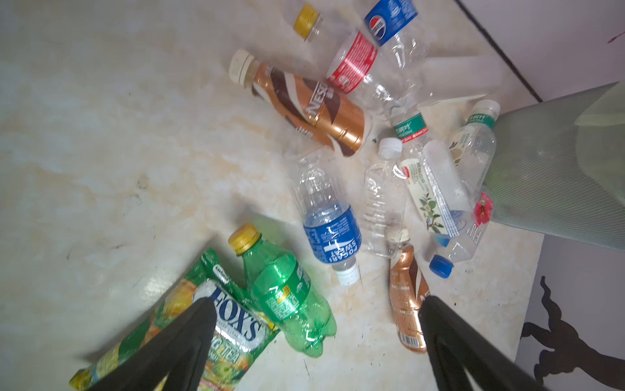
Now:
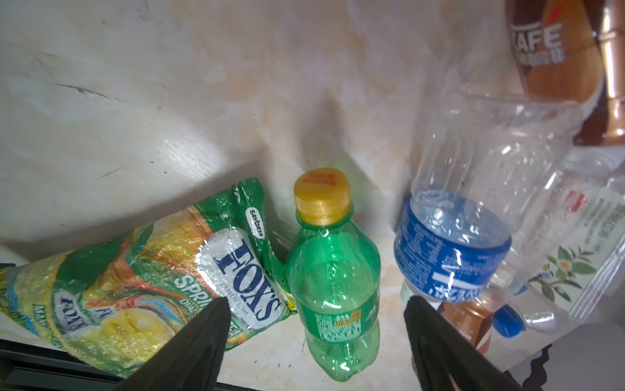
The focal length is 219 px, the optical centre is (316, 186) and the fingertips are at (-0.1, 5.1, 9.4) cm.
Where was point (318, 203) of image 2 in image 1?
[238, 240]
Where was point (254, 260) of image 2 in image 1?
[228, 296]
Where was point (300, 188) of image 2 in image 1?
[230, 239]
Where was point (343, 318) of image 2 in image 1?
[280, 294]
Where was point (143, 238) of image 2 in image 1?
[161, 308]
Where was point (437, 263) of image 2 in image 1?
[321, 241]
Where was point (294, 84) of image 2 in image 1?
[213, 196]
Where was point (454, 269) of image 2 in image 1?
[333, 237]
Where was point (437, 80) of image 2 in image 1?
[282, 160]
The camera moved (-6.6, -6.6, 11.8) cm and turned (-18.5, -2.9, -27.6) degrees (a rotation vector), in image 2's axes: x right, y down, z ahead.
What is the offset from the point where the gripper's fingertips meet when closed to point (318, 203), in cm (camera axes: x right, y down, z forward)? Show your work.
Match in image 1: (238, 240)
Lens distortion: small
Without the rotation = (238, 240) rotated by (18.5, 2.9, 27.6) degrees = (251, 132)
Parallax in y = 132 - 203 = -71 px
Pixels from centre = 132 - 186 = -54 px
Depth = (focal length * move down - pixels from centre * move ahead) / parallax = (219 * (-6.6) - (-54) * 11.8) / (-71) = (-1445.4 - (-637.2)) / (-71) = -808.2 / (-71) = 11.4 cm
Right of the camera = (x - centre x) * depth / focal length = (318 - 316) * 11.4 / 219 = 0.1 cm
Down from the camera = (y - centre y) * depth / focal length = (203 - 186) * 11.4 / 219 = 0.9 cm
From the fingertips = (right, down, depth) - fingertips = (0.1, 0.9, 11.4) - (-0.1, 5.1, 9.4) = (0.2, -4.2, 2.0) cm
Would the fingertips close on that exact spot? no
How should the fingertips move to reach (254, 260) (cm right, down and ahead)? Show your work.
Match in image 1: (228, 296)
Lens distortion: small
Without the rotation = (228, 296) rotated by (18.5, 2.9, 27.6) degrees = (225, 174)
Parallax in y = 174 - 260 = -86 px
Pixels from centre = 174 - 186 = -12 px
Depth = (focal length * move down - pixels from centre * move ahead) / parallax = (219 * (-6.6) - (-12) * 11.8) / (-86) = (-1445.4 - (-141.6)) / (-86) = -1303.8 / (-86) = 15.2 cm
Right of the camera: about -4.3 cm
Down from the camera: about 4.8 cm
From the fingertips = (right, down, depth) - fingertips = (-4.3, 4.8, 15.2) - (-0.1, 5.1, 9.4) = (-4.2, -0.3, 5.8) cm
Would the fingertips close on that exact spot? no
